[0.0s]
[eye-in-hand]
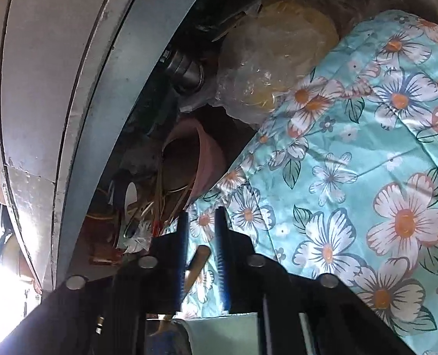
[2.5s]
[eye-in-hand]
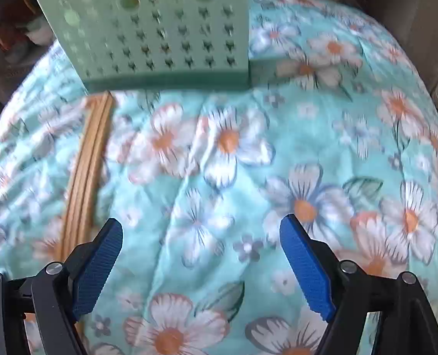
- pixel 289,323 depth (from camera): 12.0cm.
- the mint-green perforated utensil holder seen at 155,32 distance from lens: 16.2cm.
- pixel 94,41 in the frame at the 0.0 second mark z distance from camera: 9.5cm.
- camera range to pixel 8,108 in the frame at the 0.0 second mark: 11.0cm.
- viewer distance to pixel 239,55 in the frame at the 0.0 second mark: 27.6cm.
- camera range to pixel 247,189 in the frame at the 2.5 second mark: 15.8cm.
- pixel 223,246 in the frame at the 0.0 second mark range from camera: 9.2cm.
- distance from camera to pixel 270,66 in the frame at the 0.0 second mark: 27.8cm.
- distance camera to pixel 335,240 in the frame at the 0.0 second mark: 18.1cm.
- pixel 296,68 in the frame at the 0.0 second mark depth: 25.9cm.
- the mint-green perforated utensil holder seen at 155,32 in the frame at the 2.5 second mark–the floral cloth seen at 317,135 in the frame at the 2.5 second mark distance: 15.4cm.
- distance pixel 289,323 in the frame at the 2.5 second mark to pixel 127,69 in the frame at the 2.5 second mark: 24.5cm.
